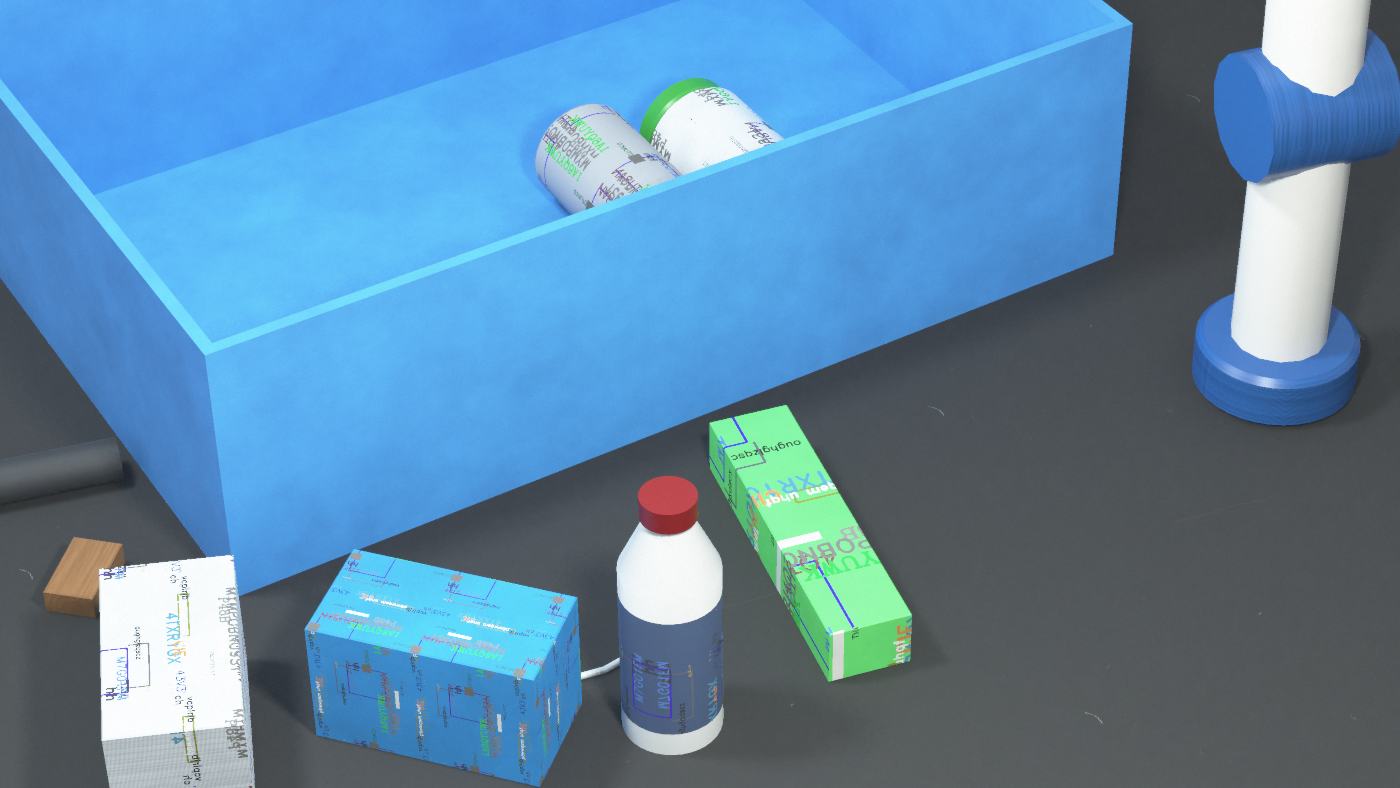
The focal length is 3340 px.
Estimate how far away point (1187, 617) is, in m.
1.824
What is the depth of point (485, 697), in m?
1.699
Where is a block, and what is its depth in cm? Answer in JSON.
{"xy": [81, 576], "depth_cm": 183.6}
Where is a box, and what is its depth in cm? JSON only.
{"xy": [445, 666], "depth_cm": 169.4}
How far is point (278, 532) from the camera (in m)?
1.834
